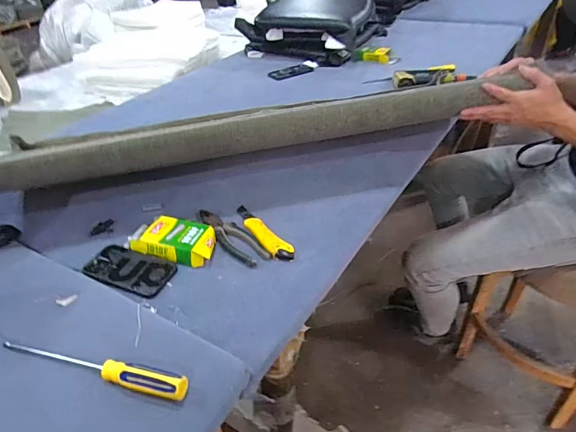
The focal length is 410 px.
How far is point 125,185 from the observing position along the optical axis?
0.891 metres

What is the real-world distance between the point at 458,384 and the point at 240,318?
38.36 inches

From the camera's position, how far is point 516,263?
94.5 cm

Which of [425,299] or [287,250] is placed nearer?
[287,250]

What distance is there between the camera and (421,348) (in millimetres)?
1395

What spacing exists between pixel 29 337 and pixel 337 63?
1353 millimetres

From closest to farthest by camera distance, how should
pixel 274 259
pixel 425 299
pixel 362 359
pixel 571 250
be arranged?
pixel 274 259, pixel 571 250, pixel 425 299, pixel 362 359

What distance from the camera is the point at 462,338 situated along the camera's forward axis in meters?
1.350

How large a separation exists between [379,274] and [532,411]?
25.18 inches

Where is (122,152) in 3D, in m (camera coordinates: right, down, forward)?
(-0.305, -0.117, 0.731)

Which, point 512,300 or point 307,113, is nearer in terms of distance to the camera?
point 307,113

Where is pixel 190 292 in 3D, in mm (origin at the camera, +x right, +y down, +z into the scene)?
(-160, 125, 660)

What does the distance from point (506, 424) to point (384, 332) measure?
40.4 centimetres

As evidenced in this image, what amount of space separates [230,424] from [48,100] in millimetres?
1628

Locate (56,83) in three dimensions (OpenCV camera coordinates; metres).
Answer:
(-1.144, -0.654, 1.934)

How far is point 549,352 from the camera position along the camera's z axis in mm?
1454

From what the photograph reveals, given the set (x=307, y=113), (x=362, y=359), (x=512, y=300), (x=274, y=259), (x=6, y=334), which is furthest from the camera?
(x=512, y=300)

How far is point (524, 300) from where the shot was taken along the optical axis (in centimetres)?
146.4

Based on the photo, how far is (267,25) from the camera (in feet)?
5.334

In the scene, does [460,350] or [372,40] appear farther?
[372,40]

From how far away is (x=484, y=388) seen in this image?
1.280 m

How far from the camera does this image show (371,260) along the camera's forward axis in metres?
1.680

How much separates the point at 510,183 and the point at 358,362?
681 mm
